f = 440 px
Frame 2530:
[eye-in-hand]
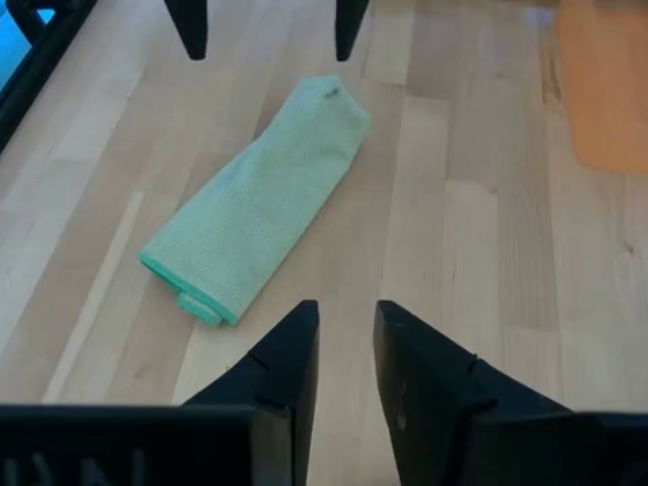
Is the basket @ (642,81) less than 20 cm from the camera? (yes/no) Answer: No.
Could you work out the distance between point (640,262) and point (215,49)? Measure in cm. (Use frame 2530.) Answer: 47.1 cm.
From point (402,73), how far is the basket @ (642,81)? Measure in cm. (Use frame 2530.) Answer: 25.5 cm.
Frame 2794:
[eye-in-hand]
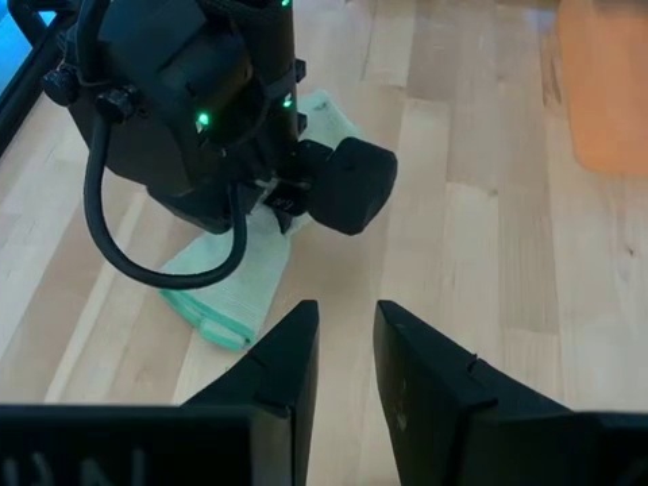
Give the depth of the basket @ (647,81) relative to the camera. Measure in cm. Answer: 46.8 cm.
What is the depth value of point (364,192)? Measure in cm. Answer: 28.3 cm.
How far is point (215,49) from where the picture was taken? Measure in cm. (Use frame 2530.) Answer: 48.9 cm.
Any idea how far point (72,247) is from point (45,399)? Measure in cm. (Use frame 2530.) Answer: 12.6 cm.
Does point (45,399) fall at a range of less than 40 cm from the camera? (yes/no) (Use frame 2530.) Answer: Yes.
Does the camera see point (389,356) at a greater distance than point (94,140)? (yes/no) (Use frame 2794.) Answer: No.
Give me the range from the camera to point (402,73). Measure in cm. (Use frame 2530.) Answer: 47.7 cm.
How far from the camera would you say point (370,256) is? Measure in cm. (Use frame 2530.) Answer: 37.4 cm.
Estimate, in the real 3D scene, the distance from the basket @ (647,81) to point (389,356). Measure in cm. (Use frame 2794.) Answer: 53.6 cm.
